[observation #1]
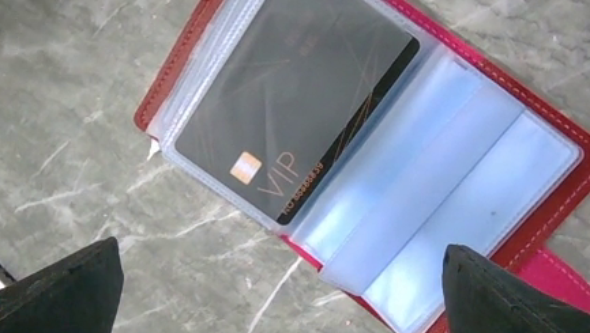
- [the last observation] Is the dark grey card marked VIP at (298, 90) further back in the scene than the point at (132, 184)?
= no
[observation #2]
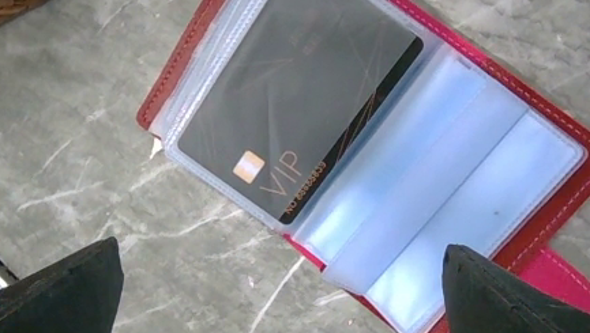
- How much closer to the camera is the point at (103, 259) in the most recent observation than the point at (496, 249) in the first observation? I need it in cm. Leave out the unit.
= 7.2
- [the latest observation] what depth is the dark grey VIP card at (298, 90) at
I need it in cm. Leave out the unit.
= 21.4
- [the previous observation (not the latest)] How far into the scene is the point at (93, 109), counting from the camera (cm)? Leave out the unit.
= 26.7
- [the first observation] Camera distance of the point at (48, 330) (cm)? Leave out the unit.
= 10.8
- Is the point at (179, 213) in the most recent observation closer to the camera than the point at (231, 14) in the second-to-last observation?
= no
